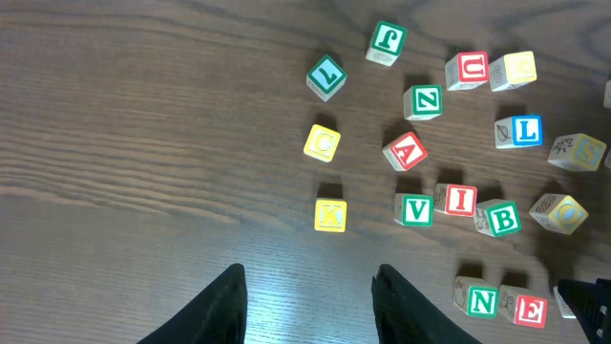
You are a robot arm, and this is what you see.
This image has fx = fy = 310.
How far away from the fingertips is the yellow-lettered cube @ (x=331, y=208)?
[1] 13.4 centimetres
[2] 21.3 centimetres
-> 2
